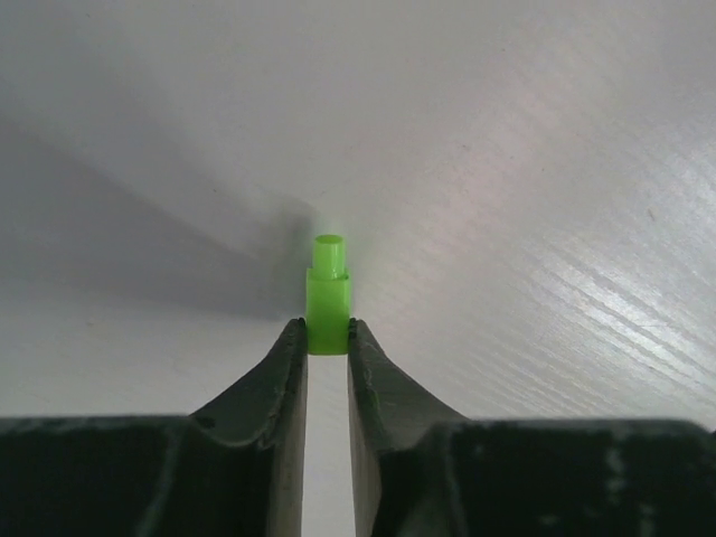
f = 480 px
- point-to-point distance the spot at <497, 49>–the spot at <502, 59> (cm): 0.3
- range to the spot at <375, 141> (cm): 13.5
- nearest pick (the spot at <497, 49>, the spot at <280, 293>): spot at <497, 49>
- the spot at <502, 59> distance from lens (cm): 13.0
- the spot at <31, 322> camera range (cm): 14.5
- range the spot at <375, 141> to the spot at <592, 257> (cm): 8.3
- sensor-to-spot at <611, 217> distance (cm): 15.5
